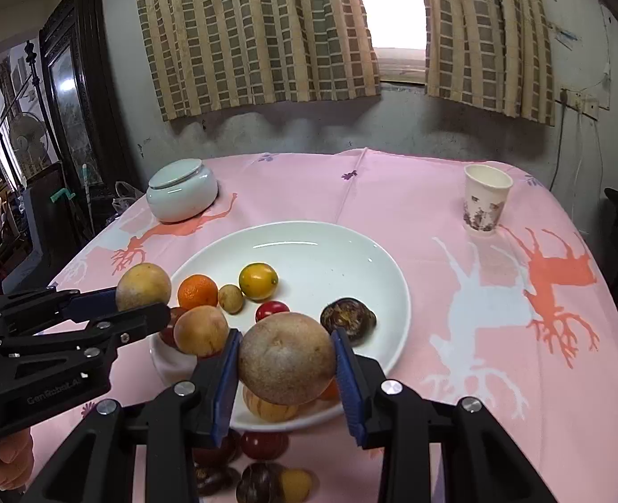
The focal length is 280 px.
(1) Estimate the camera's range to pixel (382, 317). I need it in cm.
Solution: approx. 24.6 centimeters
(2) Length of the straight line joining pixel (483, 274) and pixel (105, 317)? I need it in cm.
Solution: approx. 35.1 centimeters
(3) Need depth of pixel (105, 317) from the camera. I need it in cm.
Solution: approx. 10.9 centimeters
